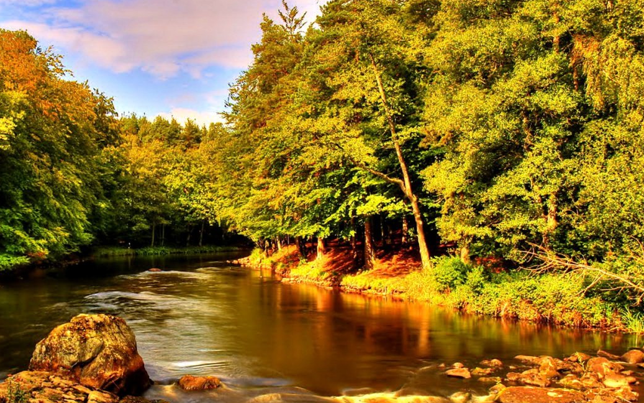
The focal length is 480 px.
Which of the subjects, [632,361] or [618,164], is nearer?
[632,361]

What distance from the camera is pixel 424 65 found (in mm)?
27258

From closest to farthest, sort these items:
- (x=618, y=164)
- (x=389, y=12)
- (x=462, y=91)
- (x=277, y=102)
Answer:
(x=618, y=164) → (x=462, y=91) → (x=389, y=12) → (x=277, y=102)

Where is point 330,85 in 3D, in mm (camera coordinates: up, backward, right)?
(6594, -28668, 332)

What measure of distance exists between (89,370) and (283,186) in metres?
23.3

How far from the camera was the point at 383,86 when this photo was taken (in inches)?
1090

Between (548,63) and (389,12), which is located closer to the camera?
(548,63)

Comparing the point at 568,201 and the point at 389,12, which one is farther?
the point at 389,12

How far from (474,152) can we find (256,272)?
82.1 feet

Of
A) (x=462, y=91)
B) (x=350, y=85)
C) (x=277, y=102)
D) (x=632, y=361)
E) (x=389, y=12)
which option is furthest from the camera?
(x=277, y=102)

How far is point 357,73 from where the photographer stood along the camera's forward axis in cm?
2763

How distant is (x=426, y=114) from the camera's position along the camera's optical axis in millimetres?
23910

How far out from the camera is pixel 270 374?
41.7 ft

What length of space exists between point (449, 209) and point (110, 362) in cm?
1666

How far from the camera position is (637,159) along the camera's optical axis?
16991mm

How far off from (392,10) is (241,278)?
21238 mm

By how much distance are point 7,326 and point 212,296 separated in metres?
11.6

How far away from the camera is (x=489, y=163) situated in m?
22.0

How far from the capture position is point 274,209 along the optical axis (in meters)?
35.7

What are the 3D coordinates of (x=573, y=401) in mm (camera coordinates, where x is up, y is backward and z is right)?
(-4307, -10842, 5302)

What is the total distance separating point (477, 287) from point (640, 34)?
1082 cm

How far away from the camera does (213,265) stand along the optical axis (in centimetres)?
4897

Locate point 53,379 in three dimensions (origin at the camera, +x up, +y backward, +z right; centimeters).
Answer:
(-371, -917, -560)
